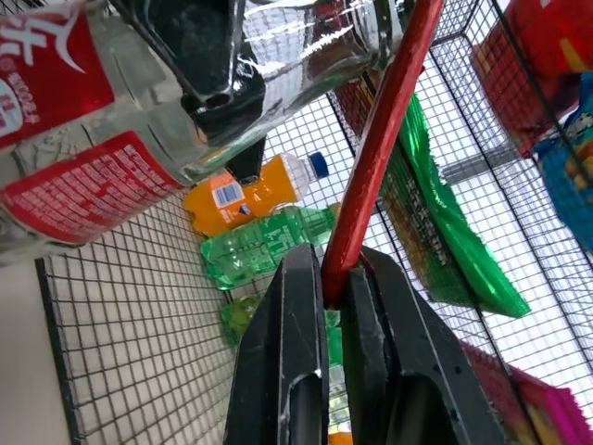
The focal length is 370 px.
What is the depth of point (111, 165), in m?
0.085
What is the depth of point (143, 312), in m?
0.255
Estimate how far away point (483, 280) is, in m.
0.219
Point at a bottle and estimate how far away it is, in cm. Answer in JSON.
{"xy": [220, 204], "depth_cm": 40.5}
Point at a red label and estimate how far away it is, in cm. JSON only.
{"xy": [75, 199], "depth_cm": 8.9}
